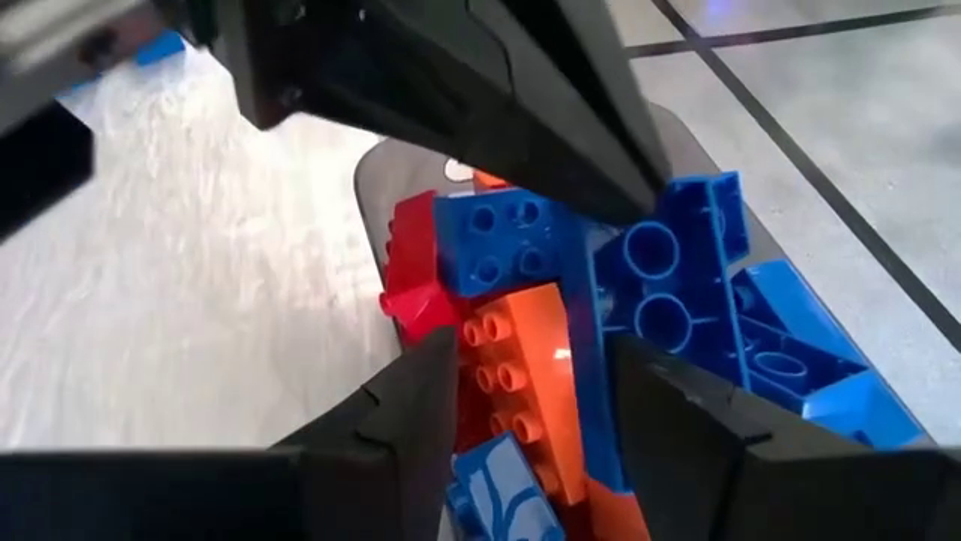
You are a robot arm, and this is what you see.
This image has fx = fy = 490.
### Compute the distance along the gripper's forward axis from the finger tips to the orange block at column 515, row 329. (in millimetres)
around 37mm

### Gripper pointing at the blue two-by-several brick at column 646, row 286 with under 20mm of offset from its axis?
nope

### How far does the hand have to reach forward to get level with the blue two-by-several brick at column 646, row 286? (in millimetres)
around 7mm

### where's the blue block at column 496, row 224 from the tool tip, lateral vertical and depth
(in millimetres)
left: 5mm, up: 15mm and forward: 52mm

